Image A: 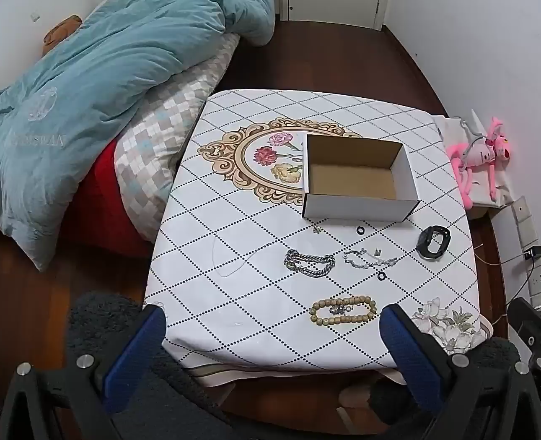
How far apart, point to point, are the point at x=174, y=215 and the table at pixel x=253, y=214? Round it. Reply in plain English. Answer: The 3D distance between the point at x=174, y=215 and the table at pixel x=253, y=214 comes to 0.14 m.
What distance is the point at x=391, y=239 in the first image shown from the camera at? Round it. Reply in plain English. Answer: The camera sees the point at x=391, y=239 in the first image shown at a depth of 0.39 m.
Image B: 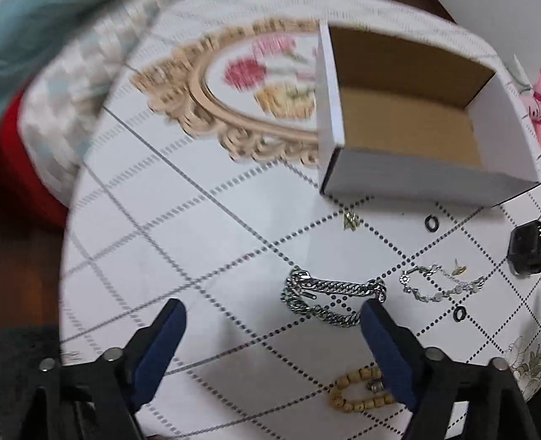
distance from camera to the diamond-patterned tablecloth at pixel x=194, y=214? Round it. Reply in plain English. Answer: The range from the camera to the diamond-patterned tablecloth at pixel x=194, y=214 is 0.19 m.
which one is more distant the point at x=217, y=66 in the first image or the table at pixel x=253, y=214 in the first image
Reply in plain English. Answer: Of the point at x=217, y=66 in the first image and the table at pixel x=253, y=214 in the first image, the one with the larger depth is the point at x=217, y=66 in the first image.
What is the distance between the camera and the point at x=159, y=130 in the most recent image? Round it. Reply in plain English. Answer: The distance from the camera to the point at x=159, y=130 in the most recent image is 0.21 m.
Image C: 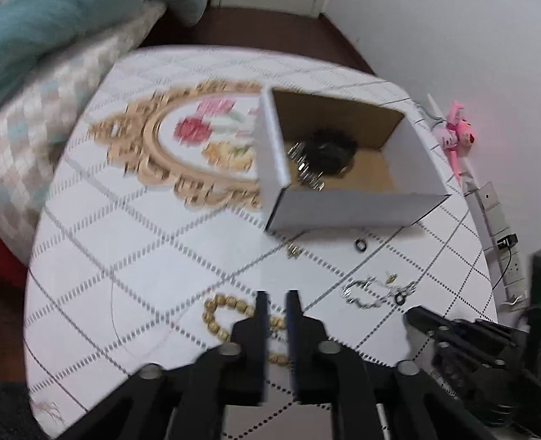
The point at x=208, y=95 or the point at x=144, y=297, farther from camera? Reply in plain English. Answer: In this photo, of the point at x=208, y=95 and the point at x=144, y=297, the more distant one is the point at x=208, y=95.
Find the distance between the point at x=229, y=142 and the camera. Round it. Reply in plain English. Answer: The point at x=229, y=142 appears at a camera distance of 0.27 m.
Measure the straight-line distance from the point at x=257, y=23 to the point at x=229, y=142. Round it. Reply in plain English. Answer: The point at x=257, y=23 and the point at x=229, y=142 are 1.77 m apart.
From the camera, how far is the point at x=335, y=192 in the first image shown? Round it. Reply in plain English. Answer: The estimated depth of the point at x=335, y=192 in the first image shown from the camera is 0.43 m.
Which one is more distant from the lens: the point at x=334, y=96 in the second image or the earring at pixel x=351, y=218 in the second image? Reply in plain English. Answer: Looking at the point at x=334, y=96 in the second image and the earring at pixel x=351, y=218 in the second image, the one further back is the earring at pixel x=351, y=218 in the second image.
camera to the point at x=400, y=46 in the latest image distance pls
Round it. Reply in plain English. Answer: The point at x=400, y=46 in the latest image lies at roughly 0.97 m from the camera.
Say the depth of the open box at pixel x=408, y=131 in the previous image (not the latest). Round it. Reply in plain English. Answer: The z-distance from the camera to the open box at pixel x=408, y=131 in the previous image (not the latest) is 0.20 m.
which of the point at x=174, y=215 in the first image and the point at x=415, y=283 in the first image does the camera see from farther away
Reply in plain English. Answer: Comparing how far the point at x=174, y=215 in the first image and the point at x=415, y=283 in the first image are from the camera, the farther is the point at x=174, y=215 in the first image.
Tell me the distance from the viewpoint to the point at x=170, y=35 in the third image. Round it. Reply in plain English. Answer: From the lens, the point at x=170, y=35 in the third image is about 1.20 m away.
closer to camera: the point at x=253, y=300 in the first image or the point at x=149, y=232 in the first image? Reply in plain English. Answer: Looking at the point at x=253, y=300 in the first image and the point at x=149, y=232 in the first image, what sits nearer the lens is the point at x=253, y=300 in the first image.
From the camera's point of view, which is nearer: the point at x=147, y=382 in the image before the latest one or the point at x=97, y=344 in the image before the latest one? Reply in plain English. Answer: Between the point at x=97, y=344 in the image before the latest one and the point at x=147, y=382 in the image before the latest one, the nearer to the camera turns out to be the point at x=147, y=382 in the image before the latest one.
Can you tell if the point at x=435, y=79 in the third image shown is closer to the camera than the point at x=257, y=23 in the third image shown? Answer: yep
